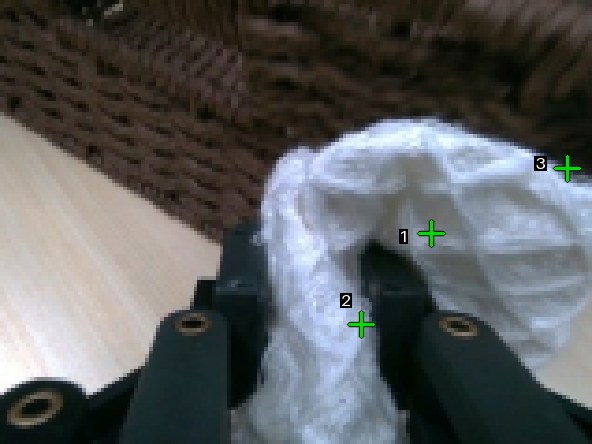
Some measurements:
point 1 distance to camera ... 82 millimetres
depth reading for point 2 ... 76 millimetres
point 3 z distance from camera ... 75 millimetres
